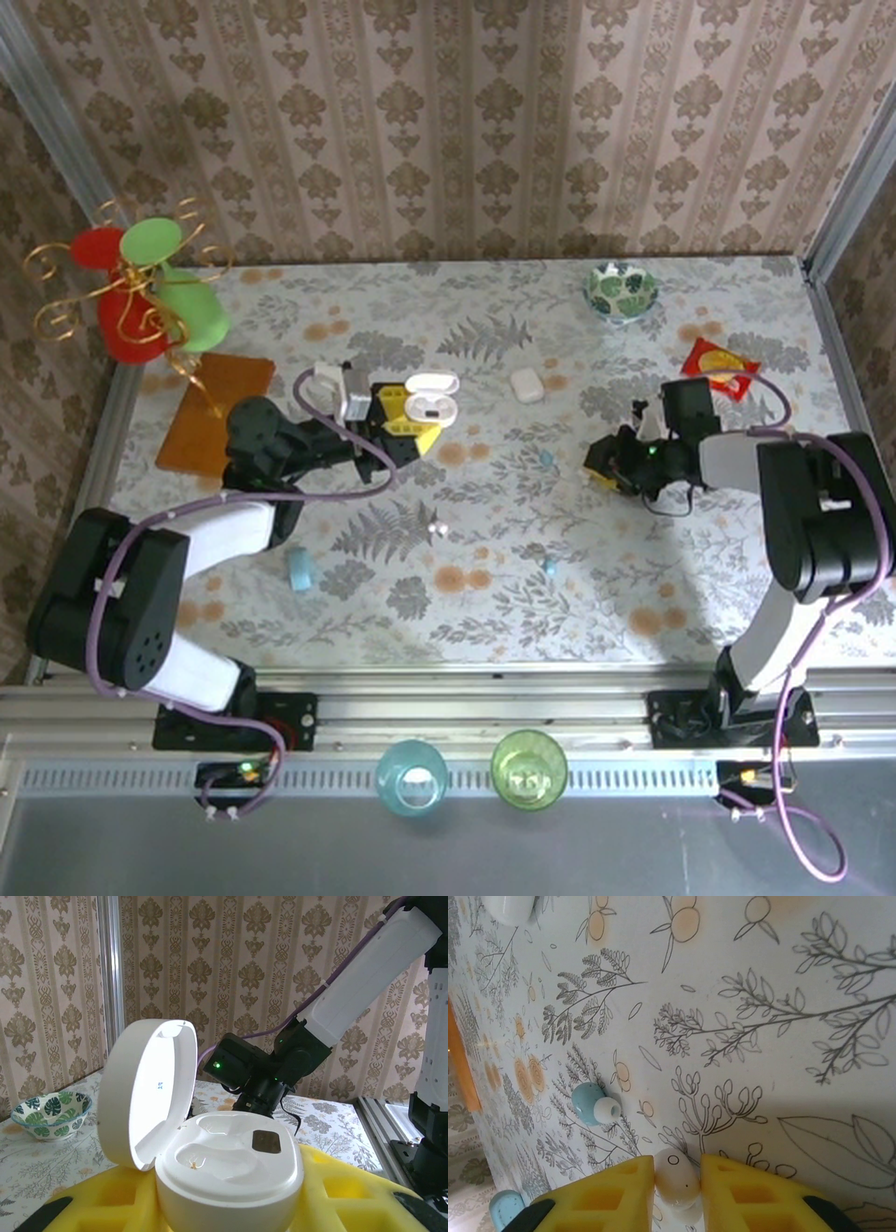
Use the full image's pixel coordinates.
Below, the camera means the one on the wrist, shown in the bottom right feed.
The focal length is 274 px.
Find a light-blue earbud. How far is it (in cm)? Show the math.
Location: (596, 1104)
Edges: (581, 1120), (604, 1094)
Size in the image = √((604 - 581)² + (1120 - 1094)²) = 35 px
Actual size ≈ 1.6 cm
Depth = focal length · actual size / size in the image = 274 · 1.6 / 35 = 12.5 cm
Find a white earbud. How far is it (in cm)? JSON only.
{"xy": [676, 1176], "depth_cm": 9.1}
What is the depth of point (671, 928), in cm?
8.2
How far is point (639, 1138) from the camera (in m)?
0.12
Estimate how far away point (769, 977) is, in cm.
6.4
